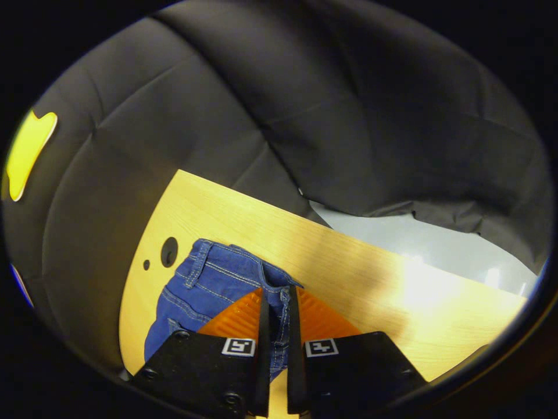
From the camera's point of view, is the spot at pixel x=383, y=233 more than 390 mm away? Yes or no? yes
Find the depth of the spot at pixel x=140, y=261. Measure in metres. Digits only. 0.282
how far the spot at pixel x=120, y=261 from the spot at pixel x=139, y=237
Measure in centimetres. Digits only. 8.7
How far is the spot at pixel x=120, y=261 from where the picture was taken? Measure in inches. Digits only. 11.2
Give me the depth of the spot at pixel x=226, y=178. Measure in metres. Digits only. 0.460
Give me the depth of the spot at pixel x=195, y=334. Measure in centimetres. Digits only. 6.0
